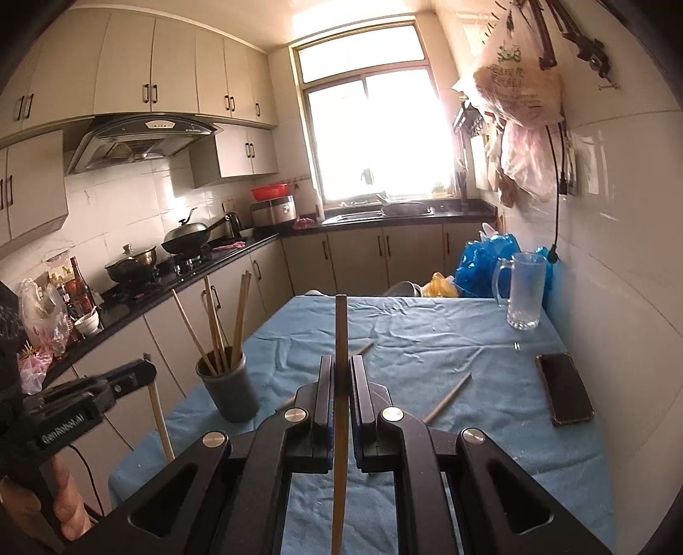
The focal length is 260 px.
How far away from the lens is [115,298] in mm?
1032

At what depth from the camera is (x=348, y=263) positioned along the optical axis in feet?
5.639

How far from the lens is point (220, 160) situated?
149.6 centimetres

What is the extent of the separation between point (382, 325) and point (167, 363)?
0.955 metres

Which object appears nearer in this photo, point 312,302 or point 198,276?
point 312,302

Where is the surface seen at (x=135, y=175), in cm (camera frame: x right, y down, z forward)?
(-125.3, -74.2, 114.2)

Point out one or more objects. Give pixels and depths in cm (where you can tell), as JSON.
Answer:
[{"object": "cloth", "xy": [405, 330], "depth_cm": 54.6}, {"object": "dark phone", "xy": [564, 387]}, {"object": "glass mug", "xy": [525, 290]}]

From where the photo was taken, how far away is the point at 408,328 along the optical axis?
0.551m

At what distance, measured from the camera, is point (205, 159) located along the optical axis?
4.935 feet

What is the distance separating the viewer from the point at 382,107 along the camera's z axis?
1721mm

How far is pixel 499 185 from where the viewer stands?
0.867 m

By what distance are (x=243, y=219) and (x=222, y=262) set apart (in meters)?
1.038

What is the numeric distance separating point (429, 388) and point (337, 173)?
2.128m

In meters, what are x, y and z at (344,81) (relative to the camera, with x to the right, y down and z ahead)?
(0.070, -1.841, 1.704)

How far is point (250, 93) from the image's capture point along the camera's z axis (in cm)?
154.4

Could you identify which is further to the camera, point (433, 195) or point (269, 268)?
point (433, 195)

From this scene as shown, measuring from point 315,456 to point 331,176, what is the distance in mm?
2358

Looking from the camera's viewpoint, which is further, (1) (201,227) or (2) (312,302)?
(1) (201,227)
